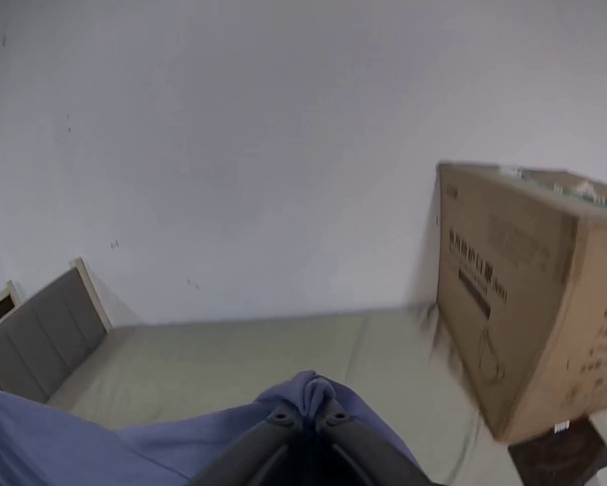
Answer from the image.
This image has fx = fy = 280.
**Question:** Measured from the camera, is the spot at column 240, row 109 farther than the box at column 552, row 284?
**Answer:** Yes

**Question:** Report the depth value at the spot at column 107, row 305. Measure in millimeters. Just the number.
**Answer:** 1153

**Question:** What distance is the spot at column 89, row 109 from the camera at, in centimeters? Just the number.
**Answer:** 84.8

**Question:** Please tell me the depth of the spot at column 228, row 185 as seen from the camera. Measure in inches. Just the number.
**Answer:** 36.3

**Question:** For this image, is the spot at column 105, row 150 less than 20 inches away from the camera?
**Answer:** No

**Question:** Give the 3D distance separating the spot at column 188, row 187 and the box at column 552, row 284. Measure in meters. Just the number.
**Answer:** 1.027

